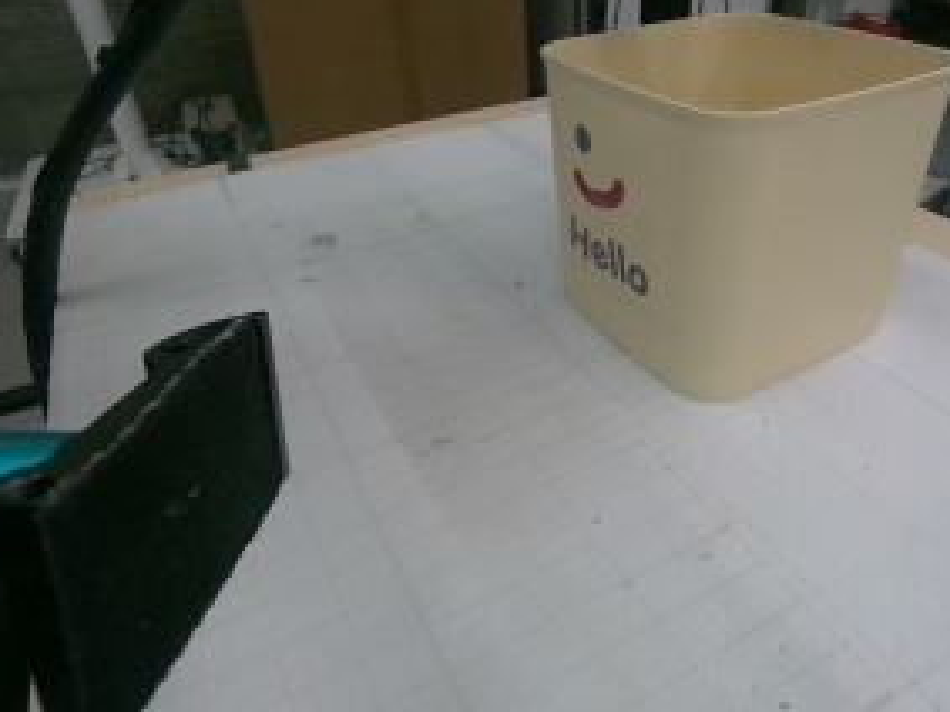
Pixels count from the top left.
width of the bin seen at x=746, y=125? Use centimetres. Leave out the unit.
17.5

At what distance from the camera does the bin seen at x=746, y=125 appear? Use centimetres. Leave out the unit.
27.3

